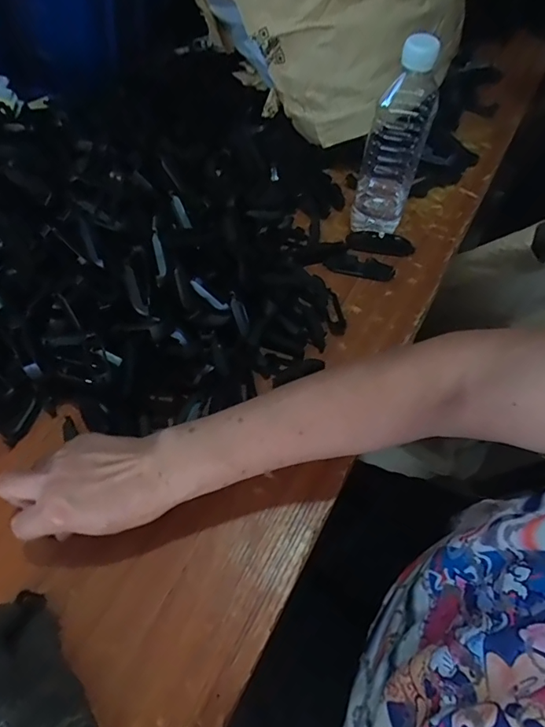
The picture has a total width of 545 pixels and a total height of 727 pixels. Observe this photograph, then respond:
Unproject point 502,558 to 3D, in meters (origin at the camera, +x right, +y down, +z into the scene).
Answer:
(0.148, 0.125, 0.309)

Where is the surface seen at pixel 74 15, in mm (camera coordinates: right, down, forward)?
(-253, -443, 611)

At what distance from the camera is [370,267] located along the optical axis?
22.32 inches

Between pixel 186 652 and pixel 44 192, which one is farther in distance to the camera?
pixel 44 192

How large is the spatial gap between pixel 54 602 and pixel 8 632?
5.6 cm

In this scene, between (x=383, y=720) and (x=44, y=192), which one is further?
(x=44, y=192)

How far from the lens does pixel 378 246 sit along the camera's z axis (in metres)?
0.59

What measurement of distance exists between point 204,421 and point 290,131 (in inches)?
18.68

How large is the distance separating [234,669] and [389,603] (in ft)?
0.56

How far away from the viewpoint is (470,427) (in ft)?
1.14

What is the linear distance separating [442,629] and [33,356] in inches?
15.77

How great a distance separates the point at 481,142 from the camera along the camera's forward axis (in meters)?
0.73

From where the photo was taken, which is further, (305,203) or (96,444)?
(305,203)

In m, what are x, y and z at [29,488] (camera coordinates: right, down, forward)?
(-0.180, 0.092, 0.353)

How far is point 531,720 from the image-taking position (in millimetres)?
230

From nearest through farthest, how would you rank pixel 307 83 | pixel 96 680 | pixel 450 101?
pixel 96 680
pixel 307 83
pixel 450 101

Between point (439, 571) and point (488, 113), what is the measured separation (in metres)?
0.71

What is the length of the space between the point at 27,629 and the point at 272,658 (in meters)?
0.23

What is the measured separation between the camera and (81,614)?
1.247 feet

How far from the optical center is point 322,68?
1.896 feet

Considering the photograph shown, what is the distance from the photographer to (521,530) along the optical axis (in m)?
0.28

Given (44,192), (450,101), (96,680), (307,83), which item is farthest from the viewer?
(450,101)

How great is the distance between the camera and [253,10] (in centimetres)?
55.6
